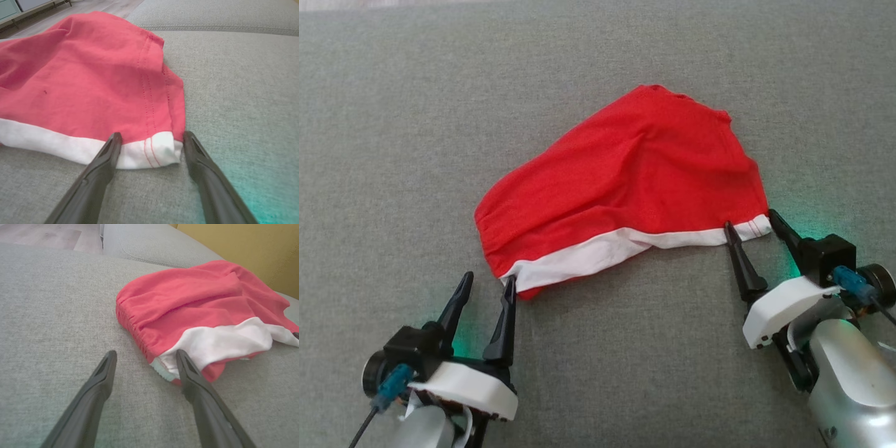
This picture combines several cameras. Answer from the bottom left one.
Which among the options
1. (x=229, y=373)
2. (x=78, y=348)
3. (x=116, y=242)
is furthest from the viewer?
(x=116, y=242)

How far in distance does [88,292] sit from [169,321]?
0.334 feet

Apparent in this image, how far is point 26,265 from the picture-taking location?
184 millimetres

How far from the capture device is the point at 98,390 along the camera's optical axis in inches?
2.82

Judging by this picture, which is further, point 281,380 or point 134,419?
point 281,380

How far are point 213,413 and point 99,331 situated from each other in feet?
0.344

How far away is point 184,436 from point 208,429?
0.130 feet

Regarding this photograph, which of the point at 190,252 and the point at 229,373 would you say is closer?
the point at 229,373

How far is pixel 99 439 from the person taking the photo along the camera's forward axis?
0.078 m

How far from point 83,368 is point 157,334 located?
5.9 centimetres

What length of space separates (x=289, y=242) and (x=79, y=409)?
0.841 meters

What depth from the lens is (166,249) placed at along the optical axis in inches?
22.08

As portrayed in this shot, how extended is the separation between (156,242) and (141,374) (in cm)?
61.9

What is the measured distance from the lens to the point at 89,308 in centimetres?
14.9

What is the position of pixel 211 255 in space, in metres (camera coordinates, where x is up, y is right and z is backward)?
(0.361, 0.275, -0.692)

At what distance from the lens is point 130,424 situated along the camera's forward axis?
8.8 centimetres

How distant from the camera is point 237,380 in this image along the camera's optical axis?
0.132 m

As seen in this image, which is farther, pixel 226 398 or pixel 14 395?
pixel 226 398

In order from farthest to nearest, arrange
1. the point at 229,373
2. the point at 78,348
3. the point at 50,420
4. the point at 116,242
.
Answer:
the point at 116,242 > the point at 229,373 > the point at 78,348 > the point at 50,420

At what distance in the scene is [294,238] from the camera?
21.66 inches

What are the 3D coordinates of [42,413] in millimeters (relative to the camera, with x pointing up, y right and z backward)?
(-43, -60, -79)

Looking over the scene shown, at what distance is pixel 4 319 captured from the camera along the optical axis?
115 millimetres

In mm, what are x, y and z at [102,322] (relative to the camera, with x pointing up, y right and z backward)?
(12, -43, -139)
